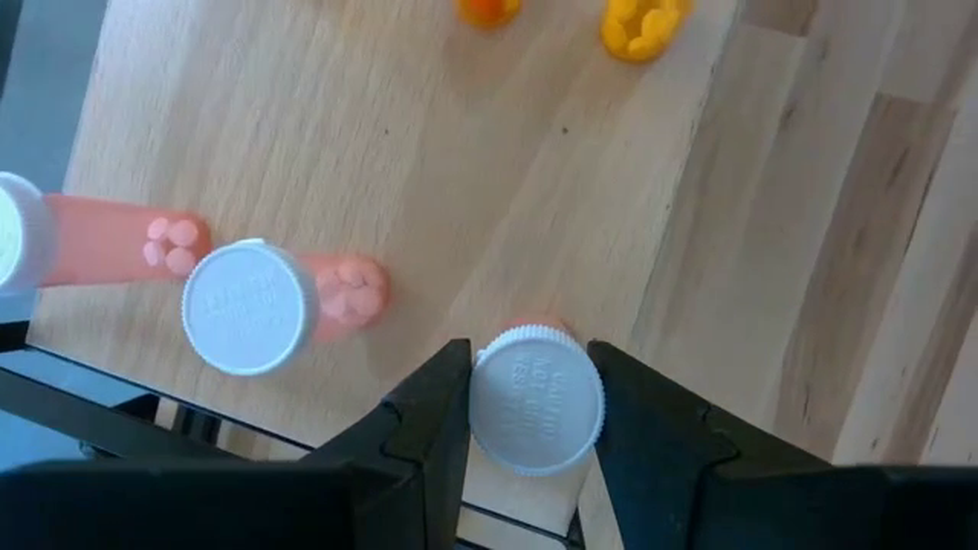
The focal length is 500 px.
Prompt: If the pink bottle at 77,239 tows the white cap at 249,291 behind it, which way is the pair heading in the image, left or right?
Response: left

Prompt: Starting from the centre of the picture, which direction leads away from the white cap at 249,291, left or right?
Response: right

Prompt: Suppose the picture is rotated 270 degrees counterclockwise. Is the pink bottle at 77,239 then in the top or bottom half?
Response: top

